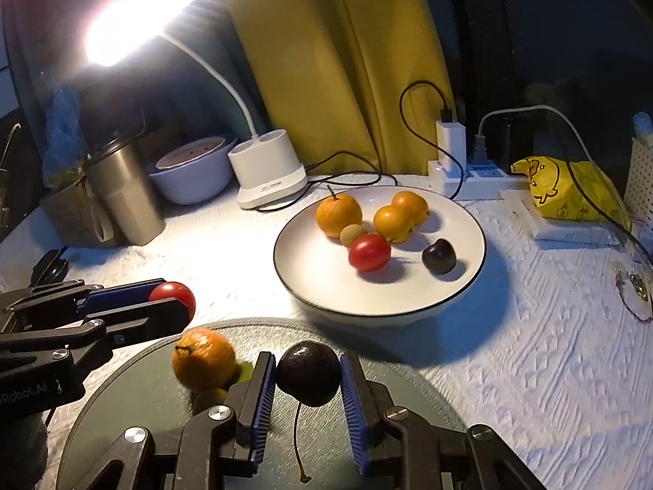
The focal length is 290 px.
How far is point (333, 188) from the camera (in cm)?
37.3
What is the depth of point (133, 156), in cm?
30.0
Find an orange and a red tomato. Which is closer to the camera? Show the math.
Orange: pixel (204, 358), depth ≈ 16.2 cm
Red tomato: pixel (371, 250), depth ≈ 21.3 cm
Depths: 16.2 < 21.3
Closer: orange
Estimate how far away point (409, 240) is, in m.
0.245
